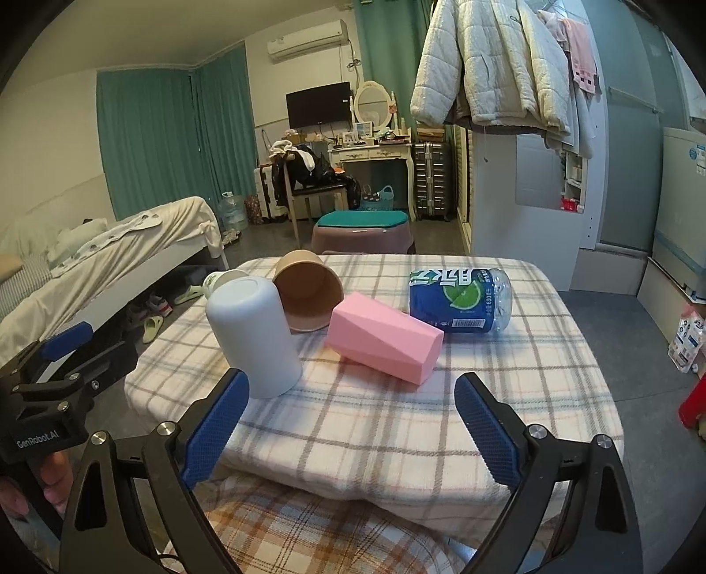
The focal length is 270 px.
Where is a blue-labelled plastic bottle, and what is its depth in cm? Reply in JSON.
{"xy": [461, 300], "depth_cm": 25.5}
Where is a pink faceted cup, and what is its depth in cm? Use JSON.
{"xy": [384, 342], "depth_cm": 22.5}
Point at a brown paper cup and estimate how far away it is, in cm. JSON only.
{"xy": [308, 296], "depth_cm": 38.1}
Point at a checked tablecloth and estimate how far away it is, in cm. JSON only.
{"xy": [397, 420], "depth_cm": 20.7}
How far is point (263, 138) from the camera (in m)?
2.737
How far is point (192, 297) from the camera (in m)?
1.544
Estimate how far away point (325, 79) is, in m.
2.166
